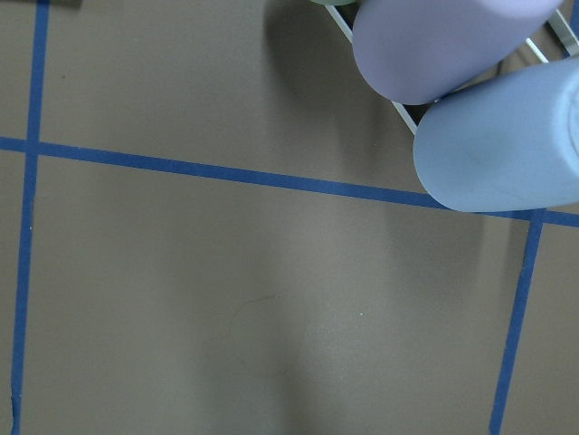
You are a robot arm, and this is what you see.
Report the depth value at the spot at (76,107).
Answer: Somewhere near 32.2 cm.
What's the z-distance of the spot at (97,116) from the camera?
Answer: Roughly 32.2 cm from the viewpoint.
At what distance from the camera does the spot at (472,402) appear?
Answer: I'd estimate 34.2 cm.
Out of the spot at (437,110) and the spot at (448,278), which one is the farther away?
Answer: The spot at (448,278), by depth.
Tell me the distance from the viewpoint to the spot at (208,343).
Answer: Around 34.1 cm.
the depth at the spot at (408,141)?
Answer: Close to 31.9 cm.
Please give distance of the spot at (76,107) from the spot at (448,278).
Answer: Roughly 32.0 cm.
